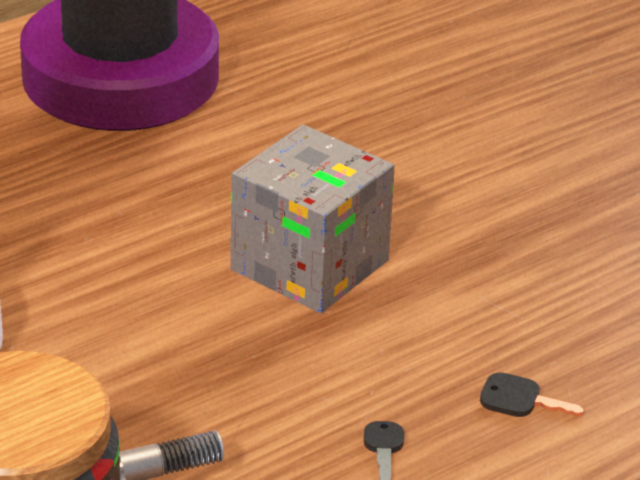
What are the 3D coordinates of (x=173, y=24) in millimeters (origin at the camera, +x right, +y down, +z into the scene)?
(-87, -129, 1300)

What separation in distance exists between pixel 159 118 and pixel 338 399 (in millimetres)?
265

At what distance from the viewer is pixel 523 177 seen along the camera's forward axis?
4.146ft

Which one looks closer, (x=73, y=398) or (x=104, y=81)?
(x=73, y=398)

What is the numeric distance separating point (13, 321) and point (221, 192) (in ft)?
0.531

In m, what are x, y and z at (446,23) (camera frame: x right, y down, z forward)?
(0.082, -0.140, 1.405)

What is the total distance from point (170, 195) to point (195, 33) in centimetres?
12.7

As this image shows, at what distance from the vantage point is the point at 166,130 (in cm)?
129.2

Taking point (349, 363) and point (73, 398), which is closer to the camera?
point (73, 398)

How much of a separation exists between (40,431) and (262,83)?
1.531 feet

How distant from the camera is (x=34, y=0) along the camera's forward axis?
1702mm

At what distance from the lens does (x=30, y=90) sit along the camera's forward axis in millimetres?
1303

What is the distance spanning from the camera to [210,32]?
4.321 feet

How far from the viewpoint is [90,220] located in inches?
47.82

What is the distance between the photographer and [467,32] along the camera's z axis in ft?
4.582

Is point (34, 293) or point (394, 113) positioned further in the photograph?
point (394, 113)

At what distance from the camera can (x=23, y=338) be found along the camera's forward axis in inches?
44.39
